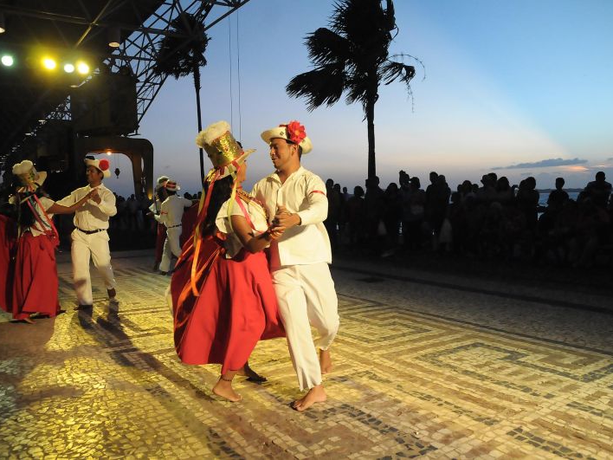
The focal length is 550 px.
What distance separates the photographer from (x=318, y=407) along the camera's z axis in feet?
10.4

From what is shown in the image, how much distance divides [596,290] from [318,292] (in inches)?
201

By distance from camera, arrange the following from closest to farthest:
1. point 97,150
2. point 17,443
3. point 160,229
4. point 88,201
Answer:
point 17,443 → point 88,201 → point 160,229 → point 97,150

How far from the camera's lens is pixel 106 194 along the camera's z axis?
619 cm

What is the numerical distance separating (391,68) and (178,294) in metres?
11.2

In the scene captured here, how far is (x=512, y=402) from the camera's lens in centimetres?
322

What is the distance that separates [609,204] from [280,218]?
24.1 feet

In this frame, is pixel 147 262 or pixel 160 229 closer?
pixel 160 229

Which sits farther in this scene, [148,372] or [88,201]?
[88,201]

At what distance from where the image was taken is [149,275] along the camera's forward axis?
8.84 meters

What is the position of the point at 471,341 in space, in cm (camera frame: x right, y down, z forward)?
(138, 94, 461)

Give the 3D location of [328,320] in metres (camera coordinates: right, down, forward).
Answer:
(0.13, 0.55, 3.32)

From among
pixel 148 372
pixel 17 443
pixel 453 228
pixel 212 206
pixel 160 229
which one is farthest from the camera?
pixel 453 228

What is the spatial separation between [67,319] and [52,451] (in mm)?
3364

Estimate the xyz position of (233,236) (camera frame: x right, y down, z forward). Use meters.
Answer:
(-0.42, 0.04, 3.15)

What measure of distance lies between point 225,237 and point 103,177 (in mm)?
3534

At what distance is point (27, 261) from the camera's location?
5655mm

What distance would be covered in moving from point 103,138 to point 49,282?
21591 mm

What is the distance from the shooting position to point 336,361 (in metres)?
4.08

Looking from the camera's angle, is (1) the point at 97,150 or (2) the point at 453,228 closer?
(2) the point at 453,228

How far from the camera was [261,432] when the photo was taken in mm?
2835

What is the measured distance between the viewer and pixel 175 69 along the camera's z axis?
27.7m

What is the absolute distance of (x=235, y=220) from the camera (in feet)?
9.95
